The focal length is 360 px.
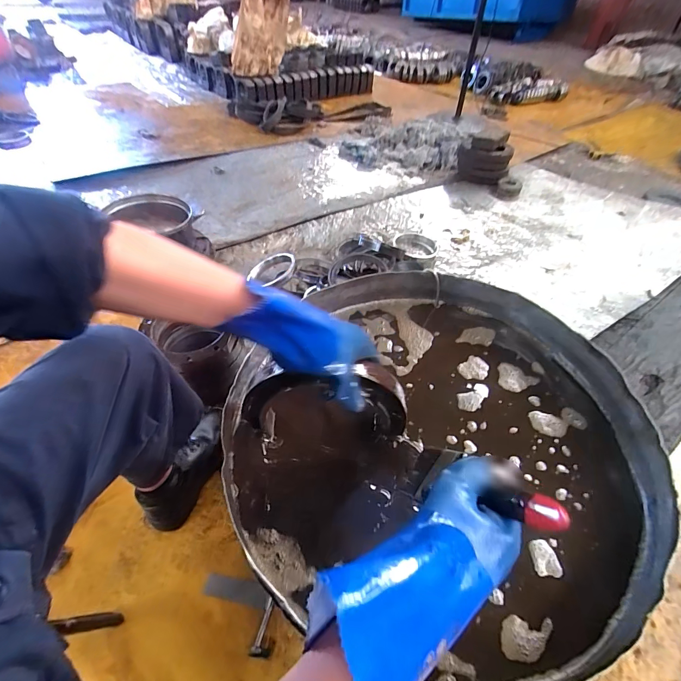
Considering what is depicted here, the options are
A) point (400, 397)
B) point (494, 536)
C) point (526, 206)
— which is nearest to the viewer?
point (494, 536)

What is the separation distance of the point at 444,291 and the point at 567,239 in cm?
108.0

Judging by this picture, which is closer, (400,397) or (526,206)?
(400,397)

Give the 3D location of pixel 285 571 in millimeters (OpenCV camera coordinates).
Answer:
(-62, 258, 404)

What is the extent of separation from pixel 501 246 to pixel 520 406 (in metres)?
1.037

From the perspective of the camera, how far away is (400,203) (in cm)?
154.7

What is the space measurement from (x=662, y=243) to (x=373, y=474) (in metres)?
1.571

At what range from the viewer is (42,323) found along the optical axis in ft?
0.974

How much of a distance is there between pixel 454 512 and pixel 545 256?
1366 millimetres

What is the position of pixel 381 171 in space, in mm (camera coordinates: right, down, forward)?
(213, -879, 1874)

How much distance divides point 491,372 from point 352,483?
303mm

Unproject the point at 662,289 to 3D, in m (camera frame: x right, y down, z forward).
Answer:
(1.104, -0.174, 1.240)

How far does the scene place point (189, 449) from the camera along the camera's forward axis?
76.1cm

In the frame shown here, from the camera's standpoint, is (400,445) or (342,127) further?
(342,127)

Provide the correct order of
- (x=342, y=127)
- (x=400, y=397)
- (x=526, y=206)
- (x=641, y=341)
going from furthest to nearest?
(x=342, y=127)
(x=526, y=206)
(x=641, y=341)
(x=400, y=397)

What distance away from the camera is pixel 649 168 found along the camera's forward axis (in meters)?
2.108

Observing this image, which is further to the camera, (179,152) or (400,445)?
(179,152)

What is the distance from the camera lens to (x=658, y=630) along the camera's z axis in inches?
26.24

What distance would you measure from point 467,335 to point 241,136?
2.162m

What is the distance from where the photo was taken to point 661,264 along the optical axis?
1299mm

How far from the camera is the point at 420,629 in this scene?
0.225 m

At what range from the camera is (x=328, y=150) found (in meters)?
2.005

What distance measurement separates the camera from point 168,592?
67.1cm
